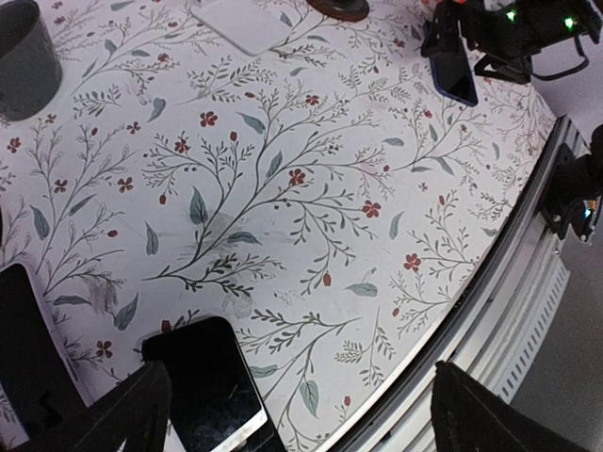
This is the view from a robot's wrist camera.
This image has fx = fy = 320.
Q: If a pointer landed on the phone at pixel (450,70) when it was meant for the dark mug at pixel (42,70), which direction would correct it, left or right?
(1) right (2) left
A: 2
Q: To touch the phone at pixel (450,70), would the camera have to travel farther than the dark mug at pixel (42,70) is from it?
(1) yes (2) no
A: 1
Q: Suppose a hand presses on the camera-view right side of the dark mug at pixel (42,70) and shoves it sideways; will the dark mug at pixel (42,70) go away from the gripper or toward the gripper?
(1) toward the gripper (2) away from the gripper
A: 2
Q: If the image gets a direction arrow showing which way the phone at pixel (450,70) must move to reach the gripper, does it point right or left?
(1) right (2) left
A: 2
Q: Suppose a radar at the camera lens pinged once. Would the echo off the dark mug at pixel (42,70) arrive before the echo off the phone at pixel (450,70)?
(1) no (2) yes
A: 2
